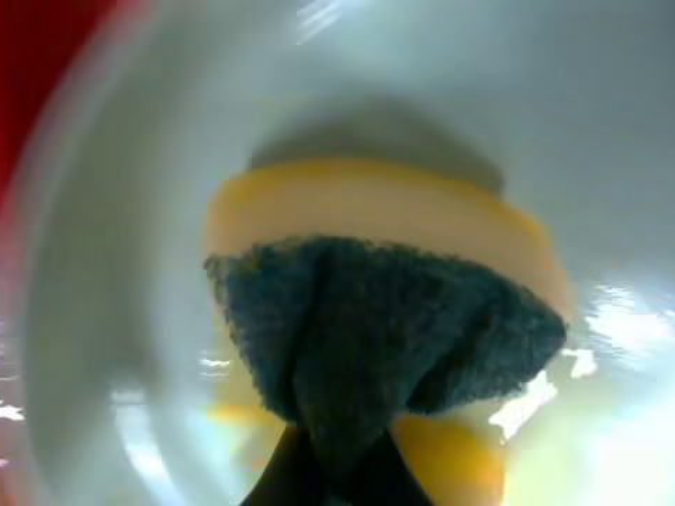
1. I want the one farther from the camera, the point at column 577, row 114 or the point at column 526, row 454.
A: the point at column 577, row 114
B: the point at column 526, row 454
B
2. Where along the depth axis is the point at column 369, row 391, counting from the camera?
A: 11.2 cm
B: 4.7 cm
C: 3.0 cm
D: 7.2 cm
D
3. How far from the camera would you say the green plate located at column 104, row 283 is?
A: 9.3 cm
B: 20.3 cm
A
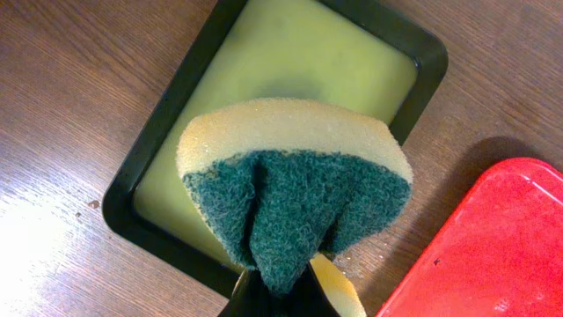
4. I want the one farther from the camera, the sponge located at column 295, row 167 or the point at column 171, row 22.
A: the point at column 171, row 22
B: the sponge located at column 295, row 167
A
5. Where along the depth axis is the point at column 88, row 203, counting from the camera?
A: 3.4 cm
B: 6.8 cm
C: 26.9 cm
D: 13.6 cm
C
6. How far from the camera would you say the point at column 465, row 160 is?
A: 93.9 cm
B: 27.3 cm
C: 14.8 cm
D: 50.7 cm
B
